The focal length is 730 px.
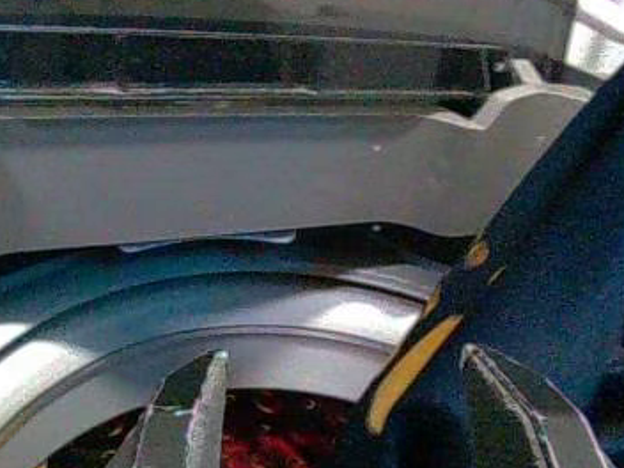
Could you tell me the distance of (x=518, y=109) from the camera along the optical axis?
0.408 meters

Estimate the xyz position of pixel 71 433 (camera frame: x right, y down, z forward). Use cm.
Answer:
(-14.5, 12.1, 42.0)

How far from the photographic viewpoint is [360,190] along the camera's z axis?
16.17 inches

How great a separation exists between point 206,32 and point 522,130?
184 millimetres

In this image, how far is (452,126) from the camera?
40.5 centimetres

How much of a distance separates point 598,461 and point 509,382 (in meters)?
0.018

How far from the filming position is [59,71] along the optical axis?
0.312 metres

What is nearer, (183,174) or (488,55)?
(183,174)

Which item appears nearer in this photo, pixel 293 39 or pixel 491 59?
pixel 293 39

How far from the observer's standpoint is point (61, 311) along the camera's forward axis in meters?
0.375

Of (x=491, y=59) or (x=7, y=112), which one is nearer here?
(x=7, y=112)

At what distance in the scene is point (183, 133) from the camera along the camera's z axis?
13.48 inches

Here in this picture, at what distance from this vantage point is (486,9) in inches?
16.94

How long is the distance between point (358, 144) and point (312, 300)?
0.124 m

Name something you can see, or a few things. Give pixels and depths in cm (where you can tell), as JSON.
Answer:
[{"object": "drum", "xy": [39, 376], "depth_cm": 38.1}, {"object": "navy garment", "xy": [605, 234]}]

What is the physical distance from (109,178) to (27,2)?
0.083 metres

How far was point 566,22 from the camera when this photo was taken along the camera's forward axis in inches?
18.06

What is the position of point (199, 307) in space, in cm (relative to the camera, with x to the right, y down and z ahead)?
(-6.9, 4.5, 43.8)
